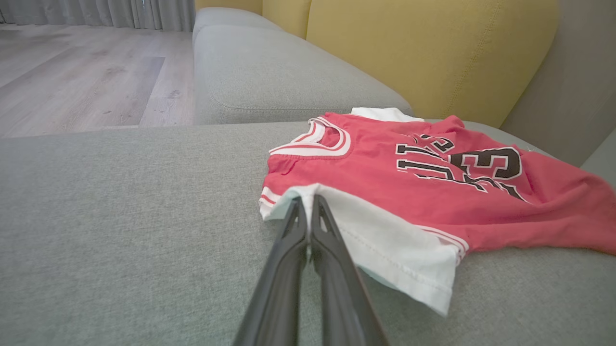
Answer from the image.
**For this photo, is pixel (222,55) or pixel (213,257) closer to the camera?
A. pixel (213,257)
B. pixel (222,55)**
A. pixel (213,257)

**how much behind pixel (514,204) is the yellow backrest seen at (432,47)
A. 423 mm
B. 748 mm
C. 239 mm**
A. 423 mm

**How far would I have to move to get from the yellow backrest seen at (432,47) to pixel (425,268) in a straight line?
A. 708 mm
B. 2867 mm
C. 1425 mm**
A. 708 mm

